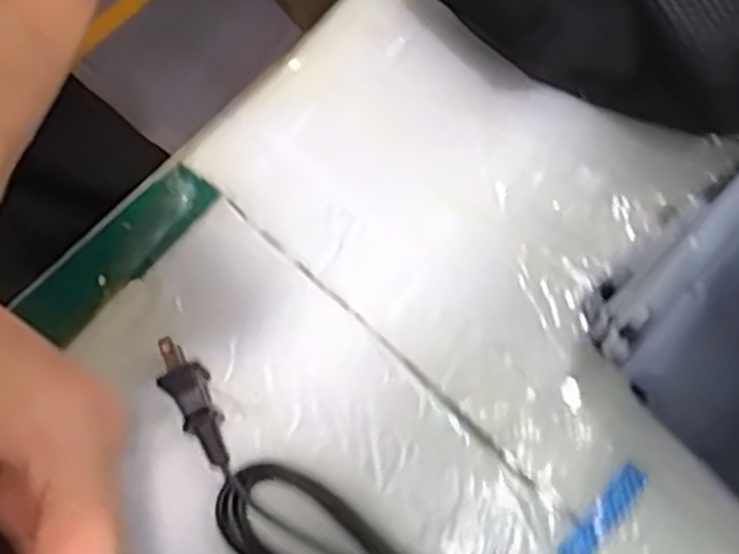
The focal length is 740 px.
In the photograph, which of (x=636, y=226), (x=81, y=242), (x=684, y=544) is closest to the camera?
(x=684, y=544)

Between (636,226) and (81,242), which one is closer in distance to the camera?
(636,226)

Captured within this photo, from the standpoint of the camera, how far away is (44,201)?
375mm

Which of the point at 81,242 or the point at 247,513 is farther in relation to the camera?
the point at 81,242

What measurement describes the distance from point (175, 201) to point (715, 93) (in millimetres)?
260

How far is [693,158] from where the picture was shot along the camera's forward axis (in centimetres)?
34.2

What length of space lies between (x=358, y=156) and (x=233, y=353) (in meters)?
0.11

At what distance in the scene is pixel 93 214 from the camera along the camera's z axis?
0.38 metres

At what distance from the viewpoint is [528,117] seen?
0.36m

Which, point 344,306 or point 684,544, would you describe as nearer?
point 684,544

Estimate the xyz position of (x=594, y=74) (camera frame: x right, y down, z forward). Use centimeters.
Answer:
(10.4, -9.4, 32.7)

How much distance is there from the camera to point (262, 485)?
1.068ft

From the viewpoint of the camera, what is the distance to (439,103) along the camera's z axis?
1.218 feet

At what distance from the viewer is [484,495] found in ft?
1.05

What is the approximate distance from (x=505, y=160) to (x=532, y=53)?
53 millimetres

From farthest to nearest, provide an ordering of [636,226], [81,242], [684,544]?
[81,242], [636,226], [684,544]

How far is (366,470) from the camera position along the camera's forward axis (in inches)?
13.01

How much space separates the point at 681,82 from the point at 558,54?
0.06m

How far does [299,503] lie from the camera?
0.32 meters

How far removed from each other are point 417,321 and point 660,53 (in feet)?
0.53

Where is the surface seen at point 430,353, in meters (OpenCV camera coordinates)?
(0.029, 0.034, 0.342)

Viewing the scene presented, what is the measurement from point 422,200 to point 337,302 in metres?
0.06

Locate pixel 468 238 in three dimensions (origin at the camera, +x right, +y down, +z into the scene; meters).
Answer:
(0.049, -0.019, 0.355)
